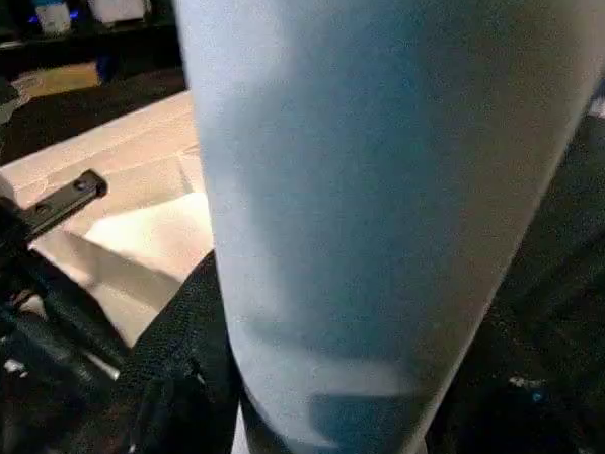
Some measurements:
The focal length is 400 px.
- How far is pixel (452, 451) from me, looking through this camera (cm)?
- Around 7.1 cm
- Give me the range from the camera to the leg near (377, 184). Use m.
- Around 0.044 m
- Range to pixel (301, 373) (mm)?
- Around 63 mm
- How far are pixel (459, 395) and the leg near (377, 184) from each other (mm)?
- Around 46 mm
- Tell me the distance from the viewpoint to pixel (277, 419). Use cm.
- Around 7.3 cm
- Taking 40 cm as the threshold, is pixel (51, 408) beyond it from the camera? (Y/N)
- N
